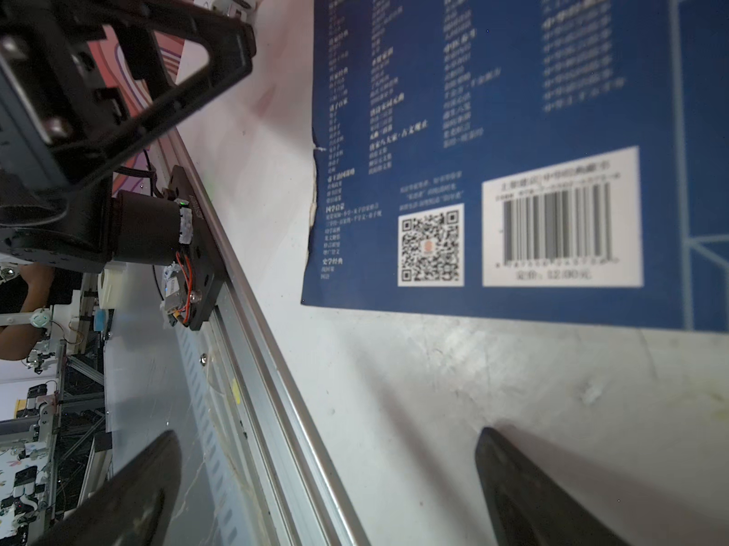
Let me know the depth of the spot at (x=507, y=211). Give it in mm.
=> 103 millimeters
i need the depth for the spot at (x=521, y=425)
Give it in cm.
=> 9.7 centimeters
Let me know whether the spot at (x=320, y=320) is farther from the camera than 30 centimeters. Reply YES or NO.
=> NO
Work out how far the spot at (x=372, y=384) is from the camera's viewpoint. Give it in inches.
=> 5.3 inches
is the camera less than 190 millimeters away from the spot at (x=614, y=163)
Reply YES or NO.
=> YES
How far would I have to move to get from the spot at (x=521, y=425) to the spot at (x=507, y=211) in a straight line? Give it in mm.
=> 61 millimeters
